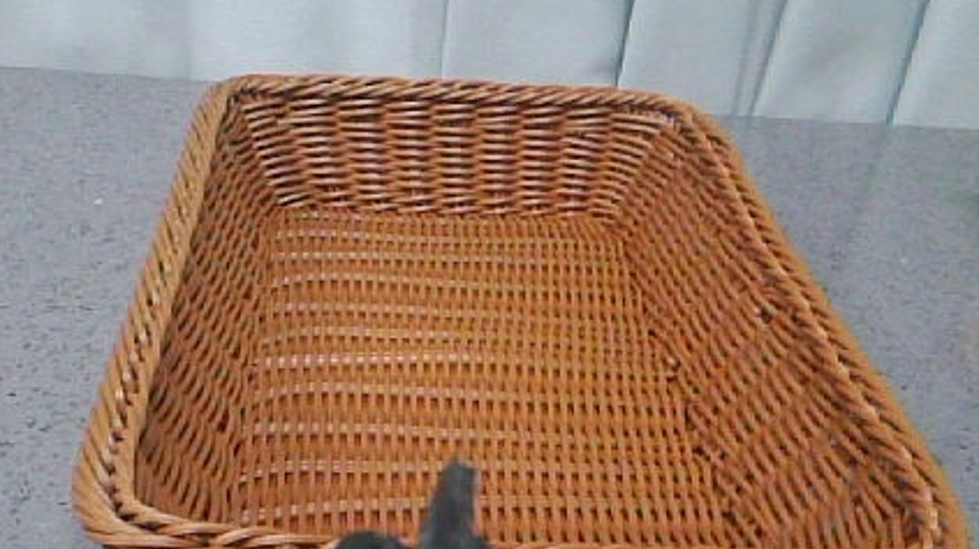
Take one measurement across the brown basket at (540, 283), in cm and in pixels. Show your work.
Real size ≈ 24.3 cm
Edges: (110, 366), (862, 358)
Size in pixels = sqrt((862 - 110)^2 + (366 - 358)^2) = 752 px
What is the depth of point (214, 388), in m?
0.398
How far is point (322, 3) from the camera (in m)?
0.716
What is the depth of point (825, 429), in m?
0.373
